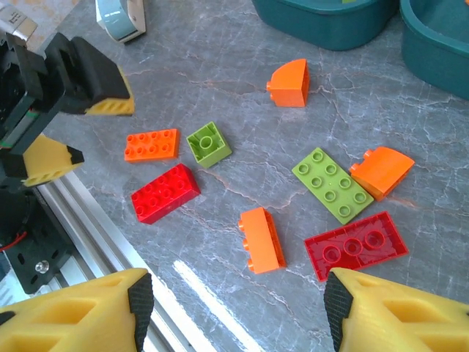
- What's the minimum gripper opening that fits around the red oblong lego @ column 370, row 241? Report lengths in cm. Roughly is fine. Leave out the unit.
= 3
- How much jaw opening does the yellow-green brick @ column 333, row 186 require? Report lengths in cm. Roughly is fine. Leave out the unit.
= 3
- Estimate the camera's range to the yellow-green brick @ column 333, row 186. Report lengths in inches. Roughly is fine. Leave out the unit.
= 9
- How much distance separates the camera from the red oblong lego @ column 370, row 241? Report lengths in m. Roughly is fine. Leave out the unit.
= 0.20
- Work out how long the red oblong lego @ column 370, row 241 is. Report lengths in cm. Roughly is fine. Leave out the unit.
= 6
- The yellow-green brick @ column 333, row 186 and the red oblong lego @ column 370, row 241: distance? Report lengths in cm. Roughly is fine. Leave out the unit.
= 5
